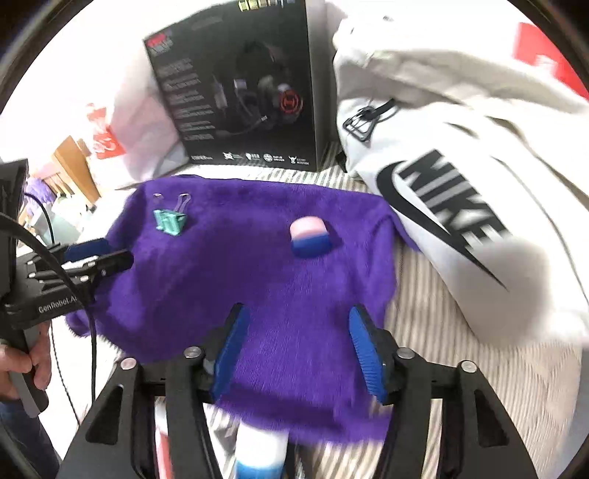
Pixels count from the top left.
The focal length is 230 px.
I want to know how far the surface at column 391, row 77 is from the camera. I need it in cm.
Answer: 12.5 centimeters
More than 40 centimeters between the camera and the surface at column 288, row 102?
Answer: no
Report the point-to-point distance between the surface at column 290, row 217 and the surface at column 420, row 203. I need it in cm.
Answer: 13.1 centimeters
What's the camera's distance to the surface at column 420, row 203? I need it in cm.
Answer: 16.0 centimeters
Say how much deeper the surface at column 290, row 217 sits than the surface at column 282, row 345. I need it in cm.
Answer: 6.0 centimeters
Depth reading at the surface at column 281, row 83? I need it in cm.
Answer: 18.8 centimeters
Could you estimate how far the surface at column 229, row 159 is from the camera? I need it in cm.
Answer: 30.2 centimeters
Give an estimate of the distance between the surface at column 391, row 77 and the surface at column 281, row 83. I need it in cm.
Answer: 11.6 centimeters
